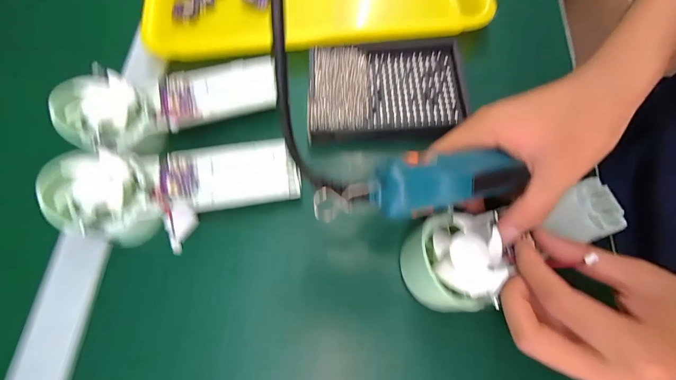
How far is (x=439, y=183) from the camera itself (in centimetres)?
19.7

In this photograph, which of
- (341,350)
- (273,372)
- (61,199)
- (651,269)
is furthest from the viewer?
(341,350)

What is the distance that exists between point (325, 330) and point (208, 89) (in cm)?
33.8

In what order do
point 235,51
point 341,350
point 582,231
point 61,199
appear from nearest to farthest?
point 61,199, point 582,231, point 235,51, point 341,350

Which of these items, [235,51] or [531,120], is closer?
[531,120]

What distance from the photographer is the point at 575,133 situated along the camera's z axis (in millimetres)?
209

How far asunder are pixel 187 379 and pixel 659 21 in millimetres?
538

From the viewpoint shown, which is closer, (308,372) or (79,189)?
(79,189)

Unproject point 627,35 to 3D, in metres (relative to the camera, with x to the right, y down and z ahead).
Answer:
(0.210, -0.112, 0.237)

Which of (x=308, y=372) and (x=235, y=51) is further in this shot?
(x=308, y=372)

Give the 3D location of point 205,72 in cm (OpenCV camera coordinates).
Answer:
(-11.6, -10.3, 28.5)

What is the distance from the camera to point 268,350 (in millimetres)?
416

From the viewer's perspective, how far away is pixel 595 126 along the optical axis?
0.206m

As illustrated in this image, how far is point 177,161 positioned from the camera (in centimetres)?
25.3

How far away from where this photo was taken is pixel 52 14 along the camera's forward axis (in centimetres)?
72.3

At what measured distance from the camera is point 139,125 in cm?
26.7

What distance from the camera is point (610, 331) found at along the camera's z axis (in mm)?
174

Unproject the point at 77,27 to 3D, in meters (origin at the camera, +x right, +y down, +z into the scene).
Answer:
(-0.613, -0.382, 0.769)

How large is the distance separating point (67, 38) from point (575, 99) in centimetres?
100.5

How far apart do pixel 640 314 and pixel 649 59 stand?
0.166m

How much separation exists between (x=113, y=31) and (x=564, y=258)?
1041 mm

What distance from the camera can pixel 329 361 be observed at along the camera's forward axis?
1.375 feet

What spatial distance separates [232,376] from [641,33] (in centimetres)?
49.8
